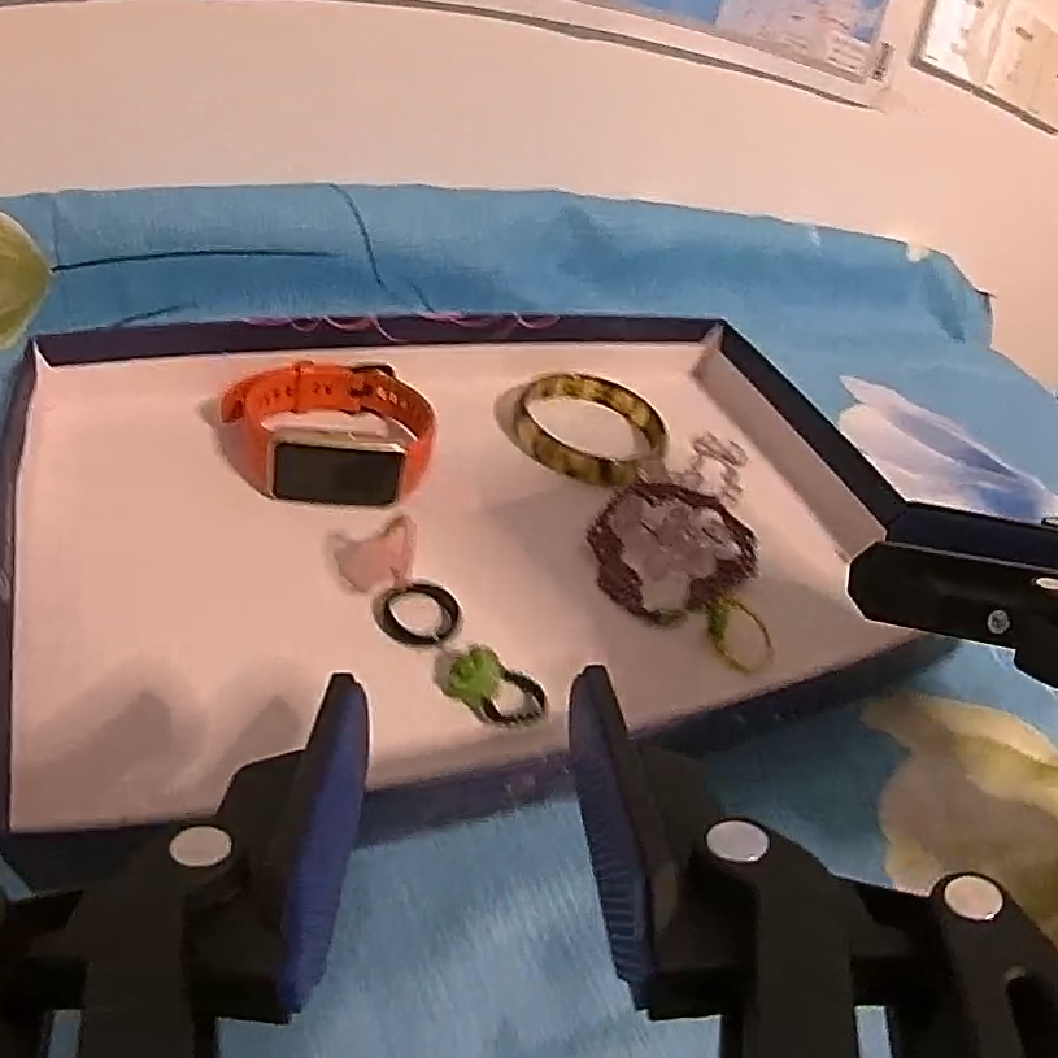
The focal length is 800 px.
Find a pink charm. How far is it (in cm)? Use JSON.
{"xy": [369, 562], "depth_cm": 23.3}
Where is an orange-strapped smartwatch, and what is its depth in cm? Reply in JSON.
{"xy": [297, 464], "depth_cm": 24.3}
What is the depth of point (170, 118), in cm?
31.4
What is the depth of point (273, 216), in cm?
34.5
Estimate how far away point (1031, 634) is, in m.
0.131
